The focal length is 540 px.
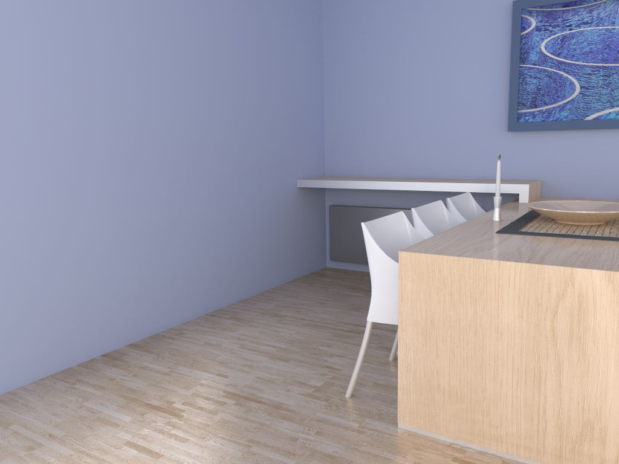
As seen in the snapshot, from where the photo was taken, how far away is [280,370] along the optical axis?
271 cm

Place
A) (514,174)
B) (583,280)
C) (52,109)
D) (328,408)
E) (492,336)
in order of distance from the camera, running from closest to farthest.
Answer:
1. (583,280)
2. (492,336)
3. (328,408)
4. (52,109)
5. (514,174)

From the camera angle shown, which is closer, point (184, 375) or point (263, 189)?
point (184, 375)

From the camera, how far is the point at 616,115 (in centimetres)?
353

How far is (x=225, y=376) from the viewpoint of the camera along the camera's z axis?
2.65m

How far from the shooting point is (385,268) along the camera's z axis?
224 centimetres

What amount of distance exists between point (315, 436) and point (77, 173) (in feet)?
5.81

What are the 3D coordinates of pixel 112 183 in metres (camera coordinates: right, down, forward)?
(-1.08, -0.26, 2.94)

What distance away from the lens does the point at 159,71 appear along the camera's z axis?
3.16m

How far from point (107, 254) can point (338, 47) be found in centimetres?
274

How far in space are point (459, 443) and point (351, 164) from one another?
9.95 feet

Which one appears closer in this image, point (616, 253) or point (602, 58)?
point (616, 253)

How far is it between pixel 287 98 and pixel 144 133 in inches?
59.0

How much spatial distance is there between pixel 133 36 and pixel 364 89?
2119 mm

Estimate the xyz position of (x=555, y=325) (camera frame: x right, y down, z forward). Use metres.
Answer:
(0.81, 0.31, 1.77)

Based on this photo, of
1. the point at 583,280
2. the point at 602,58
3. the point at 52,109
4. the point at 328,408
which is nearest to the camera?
the point at 583,280

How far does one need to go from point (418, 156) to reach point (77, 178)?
8.69 ft

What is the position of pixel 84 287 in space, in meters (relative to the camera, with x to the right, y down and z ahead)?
(-1.19, 0.30, 2.84)

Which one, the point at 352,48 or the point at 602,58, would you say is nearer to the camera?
the point at 602,58

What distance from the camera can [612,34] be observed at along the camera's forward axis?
11.4 feet

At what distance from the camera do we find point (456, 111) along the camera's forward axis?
415 centimetres

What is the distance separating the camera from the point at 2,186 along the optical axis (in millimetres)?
2443

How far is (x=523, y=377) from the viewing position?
6.06 ft
